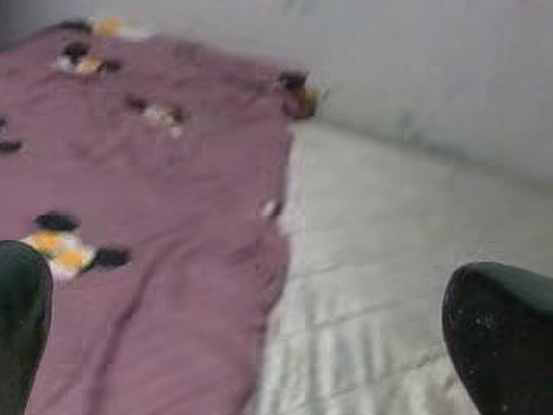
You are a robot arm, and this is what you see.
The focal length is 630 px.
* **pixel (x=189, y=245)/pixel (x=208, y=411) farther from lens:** pixel (x=189, y=245)
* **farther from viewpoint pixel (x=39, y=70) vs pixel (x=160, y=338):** pixel (x=39, y=70)
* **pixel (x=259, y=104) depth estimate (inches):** 50.6
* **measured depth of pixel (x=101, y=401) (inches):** 20.3
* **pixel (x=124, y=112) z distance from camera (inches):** 42.2
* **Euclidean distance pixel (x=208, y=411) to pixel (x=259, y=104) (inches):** 33.2
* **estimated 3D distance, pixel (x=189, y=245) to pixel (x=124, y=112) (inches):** 15.3
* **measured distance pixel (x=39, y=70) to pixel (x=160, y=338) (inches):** 27.8
